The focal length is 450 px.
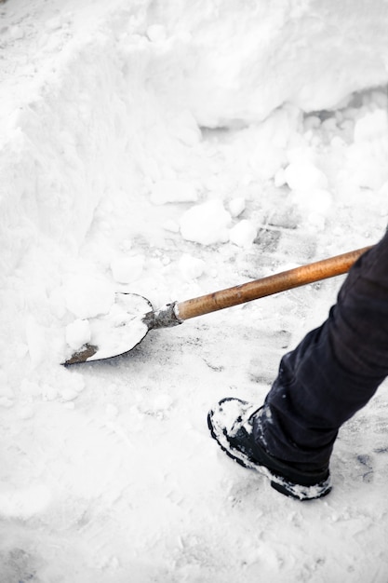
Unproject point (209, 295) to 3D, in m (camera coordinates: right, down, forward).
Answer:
(0.06, 0.02, 1.85)

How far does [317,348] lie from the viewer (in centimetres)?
123

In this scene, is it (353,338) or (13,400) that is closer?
(353,338)

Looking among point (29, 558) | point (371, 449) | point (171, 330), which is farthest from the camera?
point (171, 330)

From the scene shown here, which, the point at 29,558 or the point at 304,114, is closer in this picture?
the point at 29,558

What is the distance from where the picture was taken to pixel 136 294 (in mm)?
2186

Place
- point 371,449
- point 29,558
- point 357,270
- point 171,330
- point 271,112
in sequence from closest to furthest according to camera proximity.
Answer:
point 357,270 < point 29,558 < point 371,449 < point 171,330 < point 271,112

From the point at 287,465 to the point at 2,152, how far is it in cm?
178

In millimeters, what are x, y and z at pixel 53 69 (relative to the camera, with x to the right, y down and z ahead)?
(-757, -1195, 2432)

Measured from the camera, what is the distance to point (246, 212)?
2.80 meters

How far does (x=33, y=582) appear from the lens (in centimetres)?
135

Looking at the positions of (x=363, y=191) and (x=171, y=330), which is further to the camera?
(x=363, y=191)

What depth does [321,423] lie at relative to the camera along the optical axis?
1298 millimetres

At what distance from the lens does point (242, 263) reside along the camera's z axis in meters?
2.52

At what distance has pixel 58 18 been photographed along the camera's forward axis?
8.82 feet

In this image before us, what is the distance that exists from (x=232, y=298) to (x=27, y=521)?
105 centimetres

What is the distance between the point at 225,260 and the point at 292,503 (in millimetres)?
1343

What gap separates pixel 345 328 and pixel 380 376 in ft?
0.54

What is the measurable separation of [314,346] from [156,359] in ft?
3.17

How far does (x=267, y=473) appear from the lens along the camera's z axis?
5.06 ft

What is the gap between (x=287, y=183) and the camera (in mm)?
2986

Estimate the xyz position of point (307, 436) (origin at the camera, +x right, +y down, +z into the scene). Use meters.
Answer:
(0.34, 0.43, 1.34)

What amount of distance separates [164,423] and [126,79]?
208 centimetres
